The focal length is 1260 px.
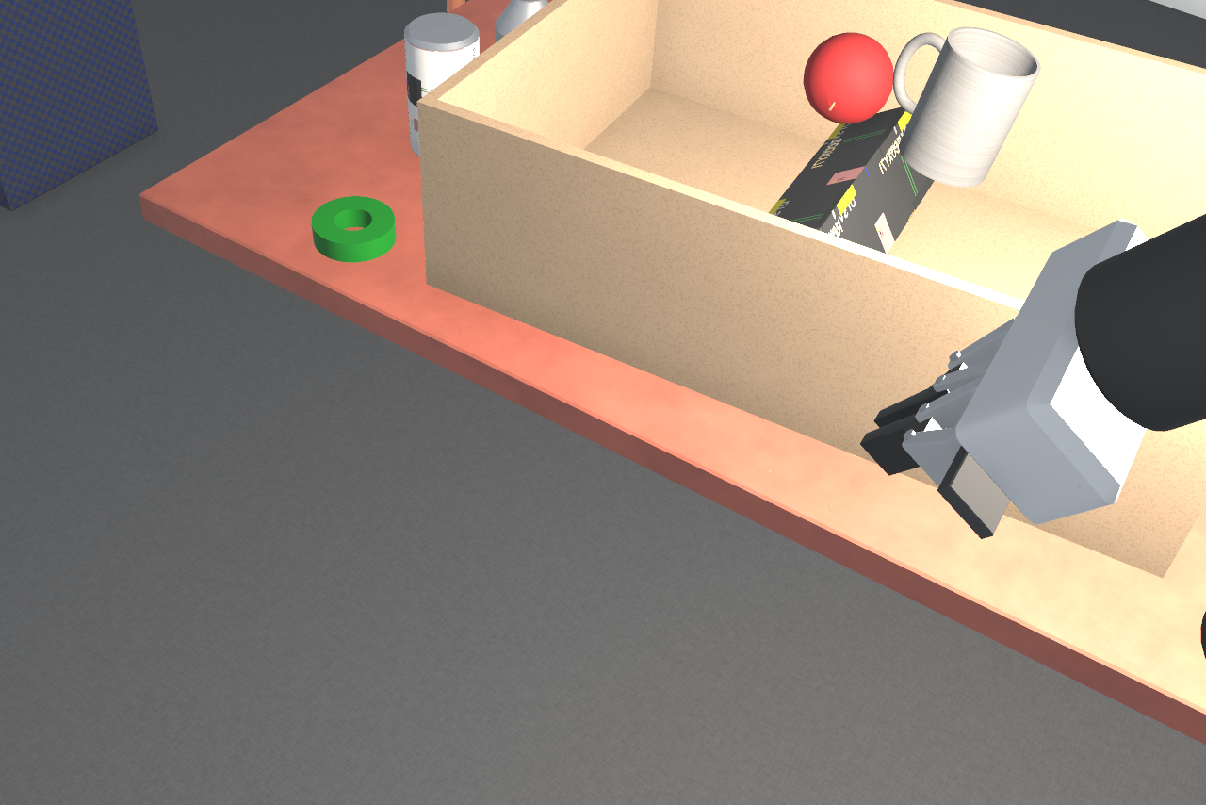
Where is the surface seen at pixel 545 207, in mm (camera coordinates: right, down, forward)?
(-43, -143, 929)

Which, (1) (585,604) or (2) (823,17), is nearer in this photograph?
(2) (823,17)

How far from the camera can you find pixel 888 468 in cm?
50.4

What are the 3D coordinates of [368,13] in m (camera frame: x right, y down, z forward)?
(-0.525, -0.871, 2.825)

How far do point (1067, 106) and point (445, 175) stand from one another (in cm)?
54.8

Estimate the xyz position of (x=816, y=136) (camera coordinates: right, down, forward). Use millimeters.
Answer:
(209, -261, 1235)

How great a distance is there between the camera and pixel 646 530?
176.1cm

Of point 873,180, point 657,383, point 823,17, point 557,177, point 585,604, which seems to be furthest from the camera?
point 585,604

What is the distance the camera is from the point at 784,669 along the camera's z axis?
5.263 feet

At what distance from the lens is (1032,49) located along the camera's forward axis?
42.60 inches

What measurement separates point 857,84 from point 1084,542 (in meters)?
0.436

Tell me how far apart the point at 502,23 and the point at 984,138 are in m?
0.444

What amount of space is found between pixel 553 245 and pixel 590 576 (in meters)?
0.827

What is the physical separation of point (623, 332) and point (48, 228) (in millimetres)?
1584

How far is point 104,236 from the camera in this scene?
85.86 inches

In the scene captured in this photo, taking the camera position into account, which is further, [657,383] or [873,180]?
[873,180]

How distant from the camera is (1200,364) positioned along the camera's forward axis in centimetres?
37.3

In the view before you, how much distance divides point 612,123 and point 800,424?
442mm

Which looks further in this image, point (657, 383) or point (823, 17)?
point (823, 17)

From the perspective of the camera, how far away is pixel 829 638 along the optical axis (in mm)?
1643

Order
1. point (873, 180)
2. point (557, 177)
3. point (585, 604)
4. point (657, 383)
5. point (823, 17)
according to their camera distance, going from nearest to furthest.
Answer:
point (557, 177) → point (657, 383) → point (873, 180) → point (823, 17) → point (585, 604)

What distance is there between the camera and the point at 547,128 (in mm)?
1117

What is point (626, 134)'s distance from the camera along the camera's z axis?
122.6 cm
